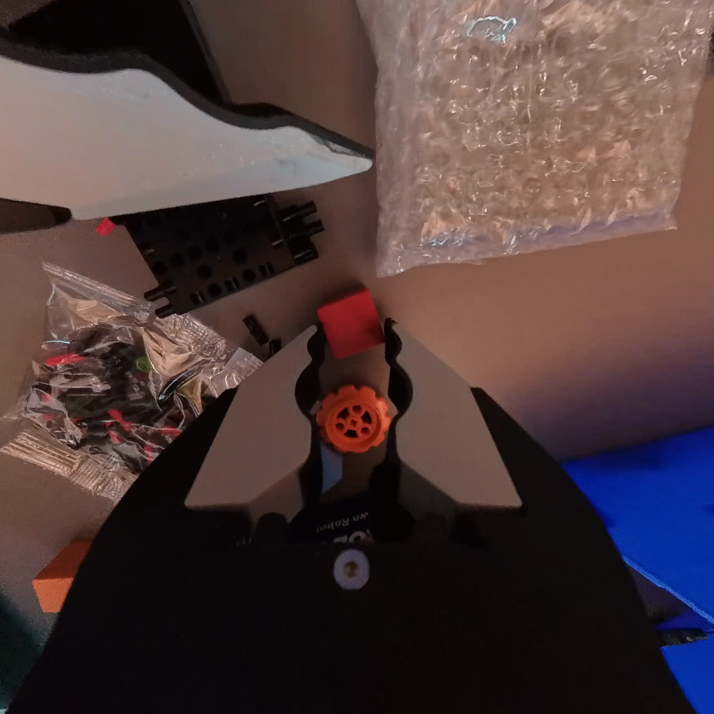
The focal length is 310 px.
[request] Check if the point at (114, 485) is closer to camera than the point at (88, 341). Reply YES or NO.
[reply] NO.
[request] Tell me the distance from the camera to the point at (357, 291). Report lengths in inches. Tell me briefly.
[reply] Roughly 5.6 inches.
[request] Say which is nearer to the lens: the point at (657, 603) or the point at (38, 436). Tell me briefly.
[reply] The point at (38, 436), by the look of it.
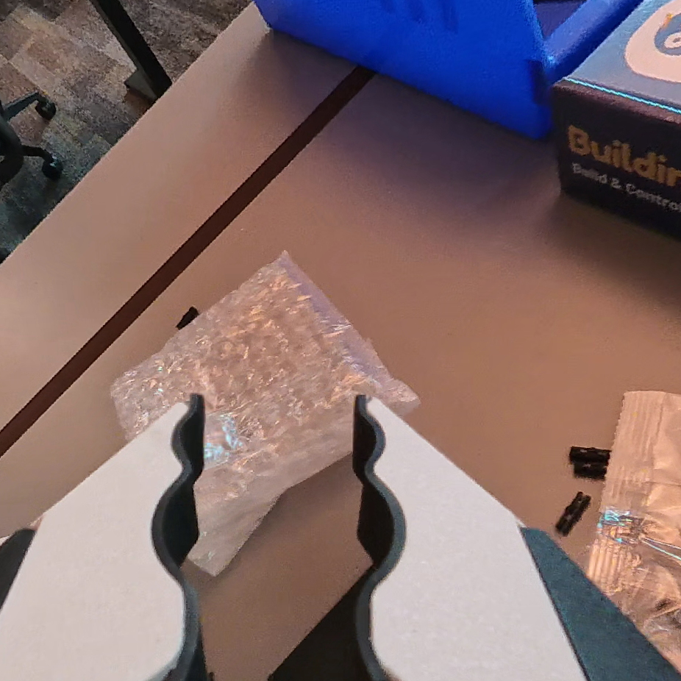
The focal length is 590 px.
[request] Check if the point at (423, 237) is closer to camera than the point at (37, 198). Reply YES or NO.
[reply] YES.
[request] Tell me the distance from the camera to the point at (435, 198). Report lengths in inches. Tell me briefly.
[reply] Roughly 13.5 inches.
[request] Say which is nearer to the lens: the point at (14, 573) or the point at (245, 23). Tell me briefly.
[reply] The point at (14, 573), by the look of it.
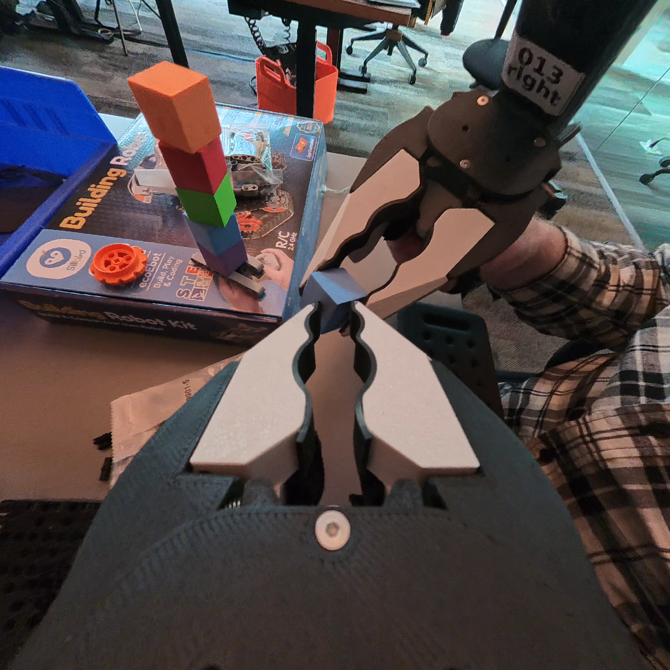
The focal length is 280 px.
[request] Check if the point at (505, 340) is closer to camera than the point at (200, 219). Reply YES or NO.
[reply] NO.
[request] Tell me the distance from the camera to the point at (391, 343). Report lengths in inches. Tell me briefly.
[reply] Roughly 4.0 inches.
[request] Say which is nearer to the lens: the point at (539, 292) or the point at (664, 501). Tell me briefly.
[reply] The point at (664, 501), by the look of it.
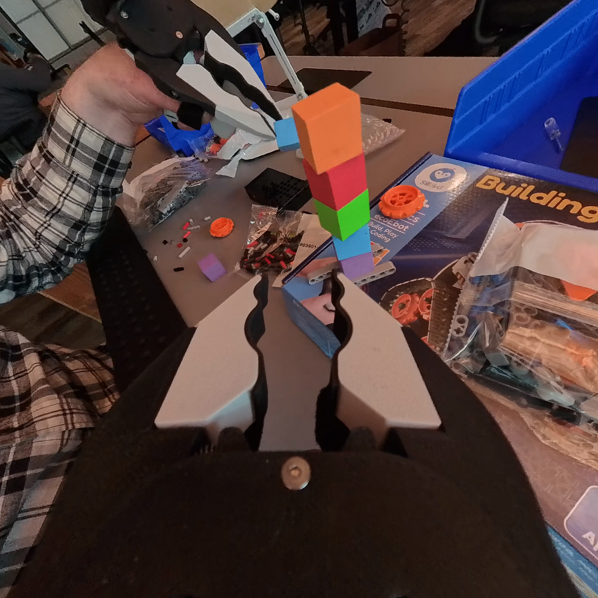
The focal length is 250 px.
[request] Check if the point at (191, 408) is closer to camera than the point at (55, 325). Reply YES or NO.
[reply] YES.
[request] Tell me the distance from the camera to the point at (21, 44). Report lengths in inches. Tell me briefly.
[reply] Roughly 136.1 inches.
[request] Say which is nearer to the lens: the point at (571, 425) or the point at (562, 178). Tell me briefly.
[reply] The point at (571, 425), by the look of it.
